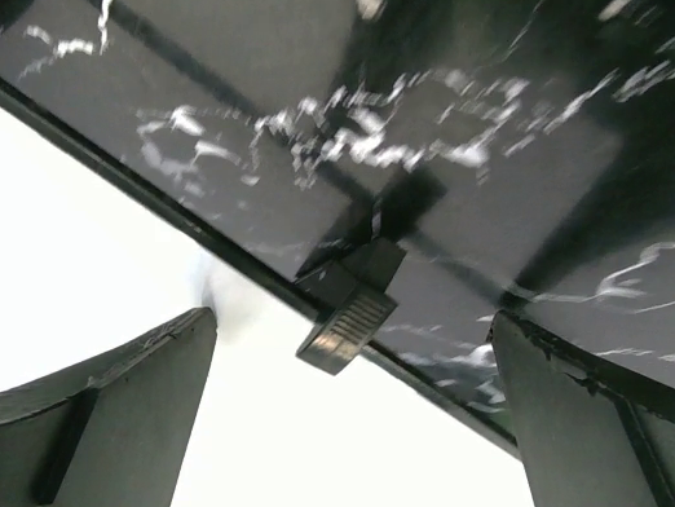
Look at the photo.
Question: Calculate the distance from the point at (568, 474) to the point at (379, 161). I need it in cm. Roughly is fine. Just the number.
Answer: 8

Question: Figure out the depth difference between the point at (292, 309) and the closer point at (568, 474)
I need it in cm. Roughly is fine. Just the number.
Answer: 9

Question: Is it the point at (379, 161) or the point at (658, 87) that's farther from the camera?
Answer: point at (379, 161)

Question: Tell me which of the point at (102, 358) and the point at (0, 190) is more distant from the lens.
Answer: point at (0, 190)

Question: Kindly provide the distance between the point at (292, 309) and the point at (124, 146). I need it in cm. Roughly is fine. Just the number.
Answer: 8

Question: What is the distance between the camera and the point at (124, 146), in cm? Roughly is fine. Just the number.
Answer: 17

